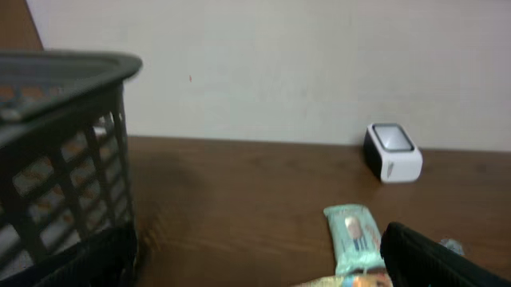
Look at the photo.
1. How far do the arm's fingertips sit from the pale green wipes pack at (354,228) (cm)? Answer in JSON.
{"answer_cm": 33.8}
